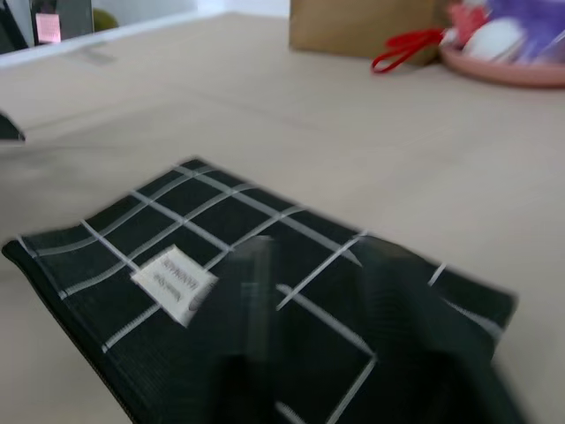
(1) Tell me by how much point [56, 244] is farther from the camera than point [131, 352]. Use centimeters.
Solution: 6.0 cm
(2) Tell me by how much point [449, 31] is farther from the camera than point [322, 282]. Use centimeters.
Solution: 27.1 cm
(3) Tell me by how much point [458, 32] is farther from the camera than point [56, 267]. Use centimeters.
Solution: 23.8 cm
(4) what is distance of point [47, 283] to the camera
Use centimeters.
Solution: 18.6 cm
